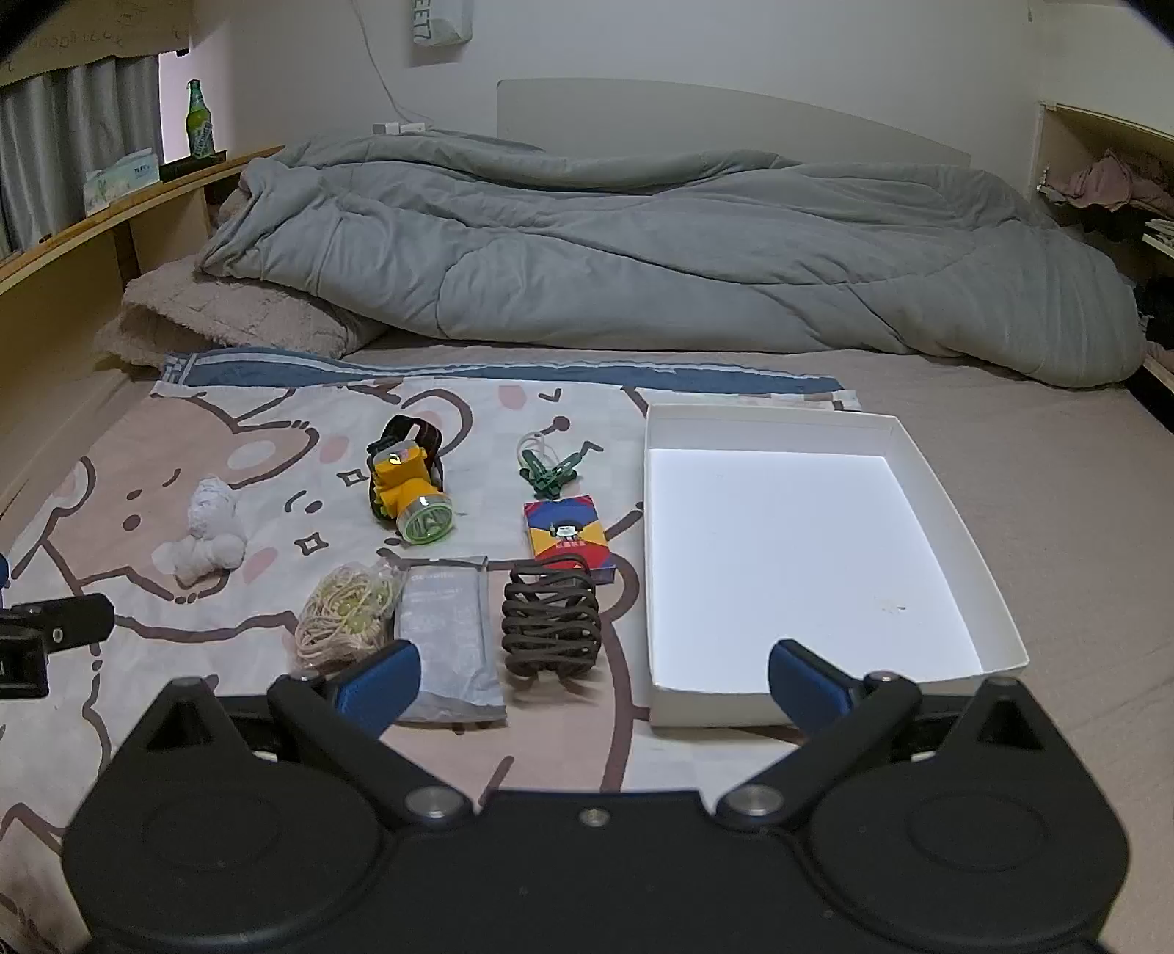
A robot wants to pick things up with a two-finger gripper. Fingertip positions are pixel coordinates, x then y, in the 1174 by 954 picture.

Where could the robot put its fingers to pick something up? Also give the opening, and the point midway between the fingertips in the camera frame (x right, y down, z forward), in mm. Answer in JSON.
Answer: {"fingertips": [[361, 475], [453, 453]], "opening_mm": 85, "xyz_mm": [-168, -41, 457]}

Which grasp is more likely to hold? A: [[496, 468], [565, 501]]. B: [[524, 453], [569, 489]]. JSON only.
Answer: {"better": "B", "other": "slips"}

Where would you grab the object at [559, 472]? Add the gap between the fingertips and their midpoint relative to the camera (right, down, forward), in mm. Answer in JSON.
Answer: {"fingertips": [[514, 473], [591, 469]], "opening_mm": 72, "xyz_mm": [-44, -36, 503]}

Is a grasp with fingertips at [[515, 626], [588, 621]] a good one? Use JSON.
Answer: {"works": false, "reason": "too_narrow"}

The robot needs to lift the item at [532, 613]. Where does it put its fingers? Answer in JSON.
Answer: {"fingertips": [[492, 636], [613, 633]]}

